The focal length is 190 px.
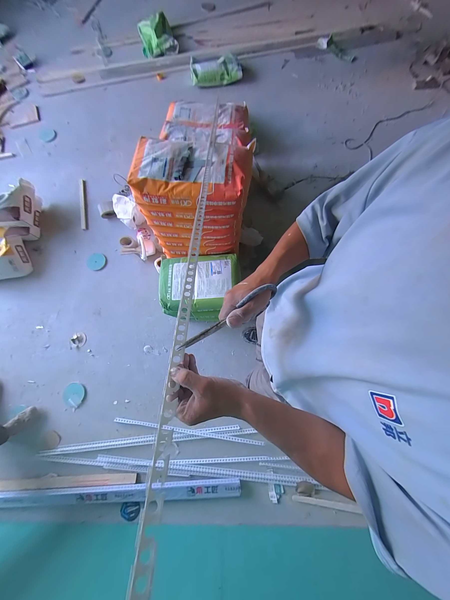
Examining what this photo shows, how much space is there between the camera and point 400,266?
188mm

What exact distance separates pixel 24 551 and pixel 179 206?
1.794m

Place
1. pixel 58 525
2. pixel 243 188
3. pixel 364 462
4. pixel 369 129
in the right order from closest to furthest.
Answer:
pixel 364 462, pixel 243 188, pixel 58 525, pixel 369 129

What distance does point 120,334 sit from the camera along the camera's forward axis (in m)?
1.392

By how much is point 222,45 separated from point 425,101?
1.837 m

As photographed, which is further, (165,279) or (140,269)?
(140,269)

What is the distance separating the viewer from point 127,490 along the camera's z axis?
1.130 meters

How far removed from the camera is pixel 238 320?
312 millimetres

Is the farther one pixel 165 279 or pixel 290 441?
pixel 165 279

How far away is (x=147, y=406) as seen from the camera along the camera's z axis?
127.3cm

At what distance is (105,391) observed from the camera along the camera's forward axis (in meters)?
1.292

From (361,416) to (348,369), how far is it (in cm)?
5.9

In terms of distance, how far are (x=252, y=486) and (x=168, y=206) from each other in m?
1.590

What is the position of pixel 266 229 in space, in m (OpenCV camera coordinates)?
(0.342, -0.579, 1.582)

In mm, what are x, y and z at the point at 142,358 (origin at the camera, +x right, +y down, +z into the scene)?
(-579, 406, 1354)

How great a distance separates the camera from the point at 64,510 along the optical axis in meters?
1.117

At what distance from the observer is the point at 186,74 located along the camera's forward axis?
1821 mm

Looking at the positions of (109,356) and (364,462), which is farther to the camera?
(109,356)

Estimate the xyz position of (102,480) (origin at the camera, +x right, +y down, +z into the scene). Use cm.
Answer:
(-72.4, 106.5, 114.3)

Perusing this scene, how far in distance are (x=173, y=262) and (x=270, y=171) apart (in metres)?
1.104

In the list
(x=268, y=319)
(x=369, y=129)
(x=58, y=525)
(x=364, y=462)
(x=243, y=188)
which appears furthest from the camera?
(x=369, y=129)

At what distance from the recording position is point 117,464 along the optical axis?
117.8cm

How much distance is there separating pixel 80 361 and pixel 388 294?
1.695m
